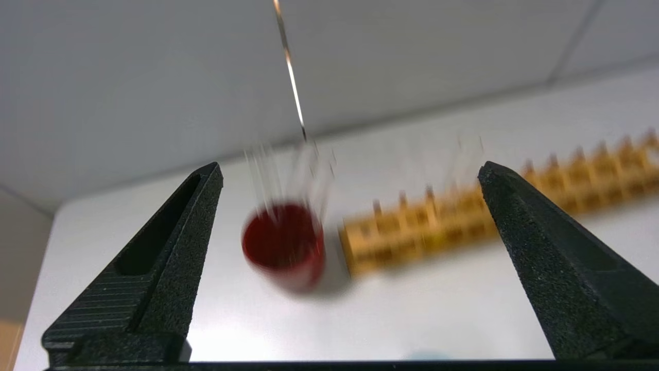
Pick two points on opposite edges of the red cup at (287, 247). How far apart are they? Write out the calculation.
Physical span: about 8.0 cm
Edges: (243, 251), (323, 245)
Span in pixels = sqrt((323 - 243)^2 + (251 - 245)^2) = 80 px
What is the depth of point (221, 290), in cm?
40.0
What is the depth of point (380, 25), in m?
0.377
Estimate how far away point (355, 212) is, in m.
0.437
